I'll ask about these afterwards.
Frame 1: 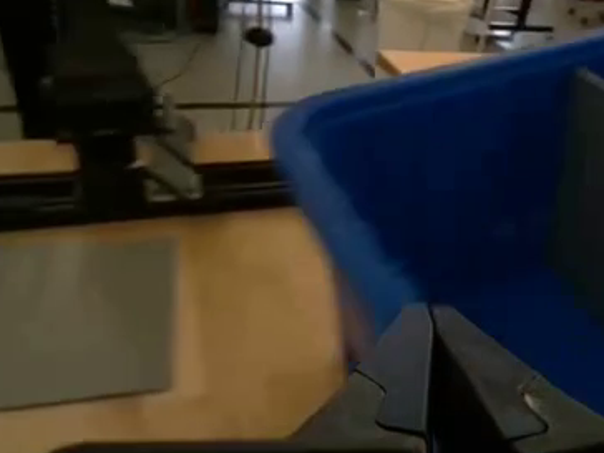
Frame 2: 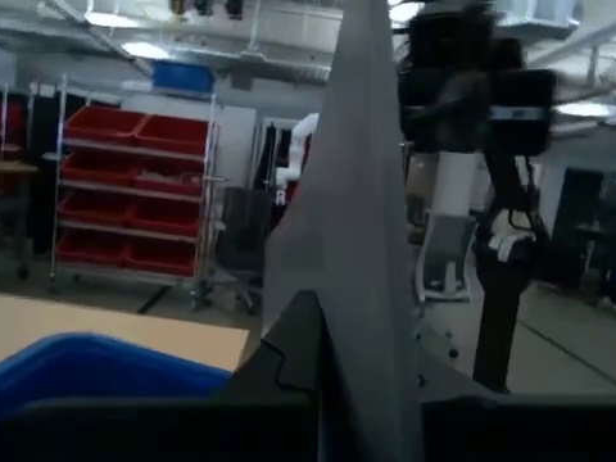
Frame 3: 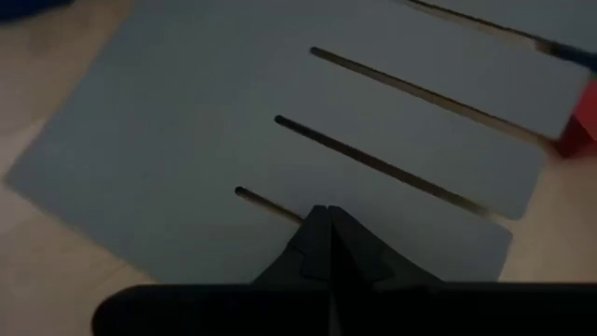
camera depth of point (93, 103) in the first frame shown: 482 mm
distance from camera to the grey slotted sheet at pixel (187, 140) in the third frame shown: 132 mm
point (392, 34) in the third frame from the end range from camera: 2464 mm
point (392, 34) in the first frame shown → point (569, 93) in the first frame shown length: 2267 mm
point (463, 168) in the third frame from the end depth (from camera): 361 mm
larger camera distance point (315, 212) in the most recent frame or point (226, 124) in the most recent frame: point (226, 124) in the most recent frame
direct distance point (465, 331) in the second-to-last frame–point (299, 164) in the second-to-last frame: 2215 mm
